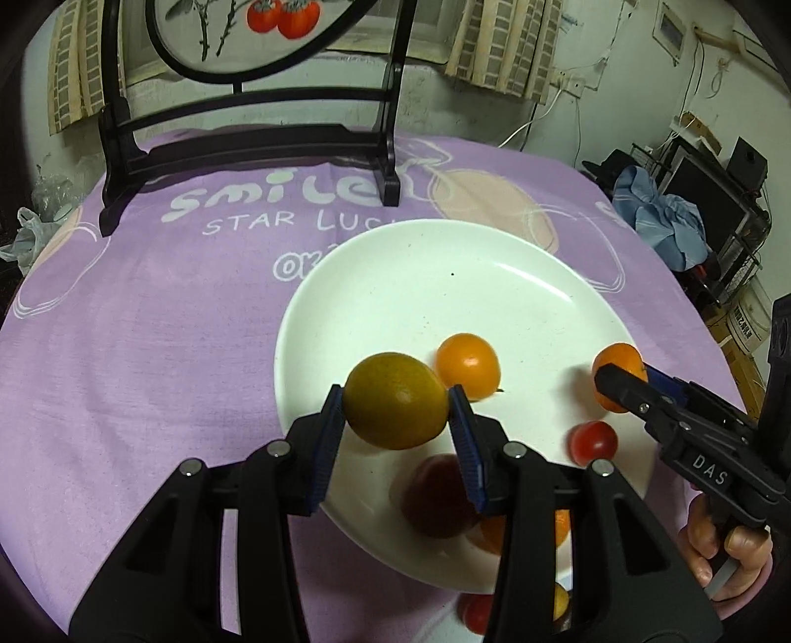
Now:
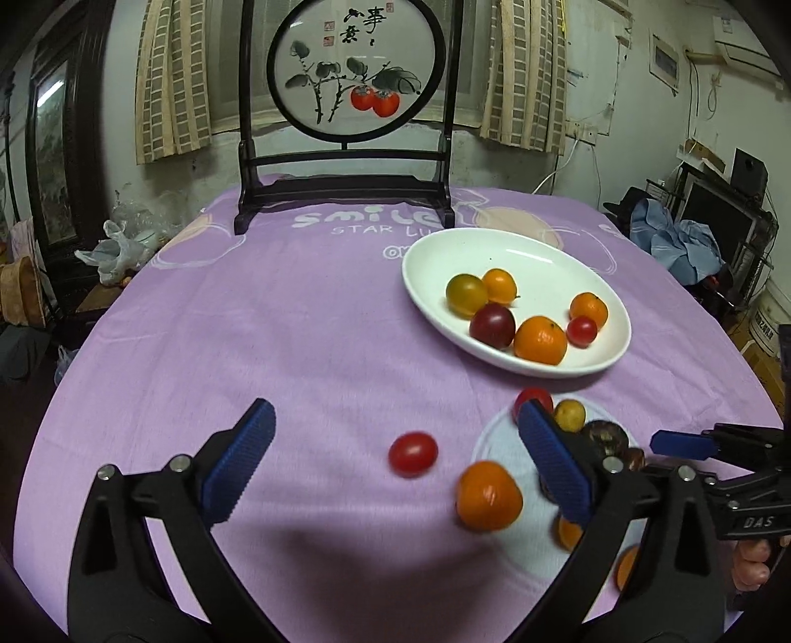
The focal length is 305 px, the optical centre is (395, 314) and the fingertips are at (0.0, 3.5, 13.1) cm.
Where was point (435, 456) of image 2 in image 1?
out of view
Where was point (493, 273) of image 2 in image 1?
[458, 350]
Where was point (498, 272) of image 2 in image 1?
[469, 348]
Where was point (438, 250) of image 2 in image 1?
[365, 262]
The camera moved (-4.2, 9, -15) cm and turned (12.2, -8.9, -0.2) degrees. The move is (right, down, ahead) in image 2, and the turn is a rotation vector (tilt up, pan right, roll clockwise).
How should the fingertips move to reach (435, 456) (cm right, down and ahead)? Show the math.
Match in image 1: out of view, so can't triangulate
Depth: about 16.3 cm
Right of the camera: about 2.3 cm
Down from the camera: about 8.3 cm
From the fingertips = (right, down, depth) - fingertips = (2.3, 8.3, 16.3) - (0.0, 3.5, 13.1) = (2.3, 4.8, 3.2) cm
Between the fingers? no
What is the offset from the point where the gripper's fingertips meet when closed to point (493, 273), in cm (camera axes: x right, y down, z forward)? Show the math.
Match in image 1: (458, 350)
Lens distortion: small
Without the rotation = (458, 350) rotated by (-12.2, 8.9, 0.2) degrees = (514, 423)
Shift in y = 423 - 273 = 150 px
Pixels from centre = 423 - 314 = 109 px
Depth = (focal length * move down - pixels from centre * move ahead) / shift = (305 * 9 - 109 * (-15)) / 150 = (2745 - (-1635)) / 150 = 4380 / 150 = 29.2 cm
Right of the camera: about 9.8 cm
Down from the camera: about -4.0 cm
From the fingertips = (right, down, depth) - fingertips = (9.8, -4.0, 29.2) - (0.0, 3.5, 13.1) = (9.8, -7.5, 16.1) cm
Between the fingers? no
